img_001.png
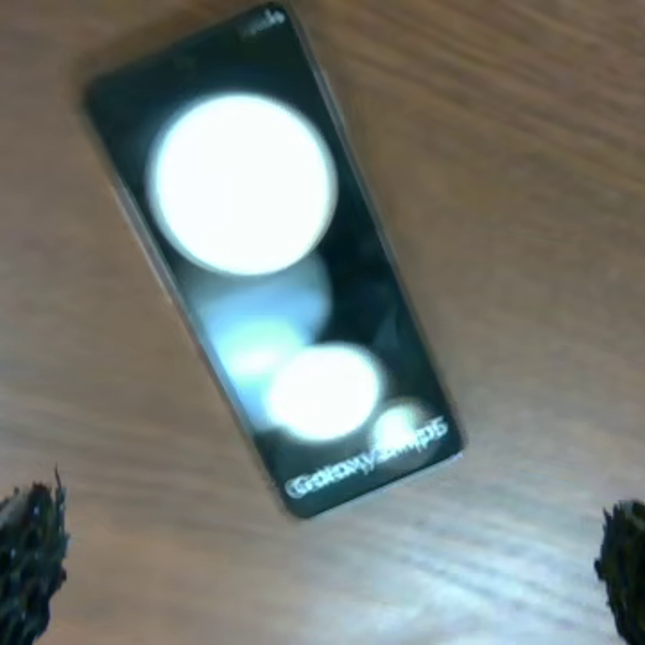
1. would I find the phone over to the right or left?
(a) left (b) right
(a) left
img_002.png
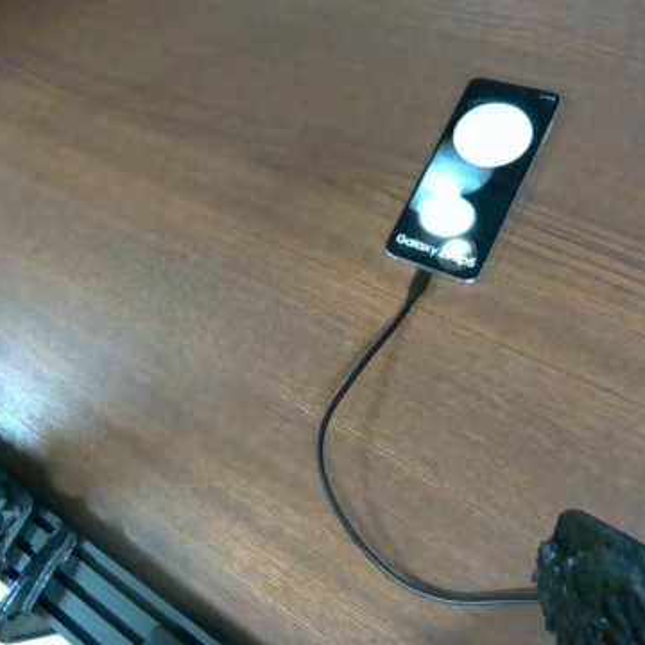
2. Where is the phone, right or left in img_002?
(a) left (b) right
(b) right
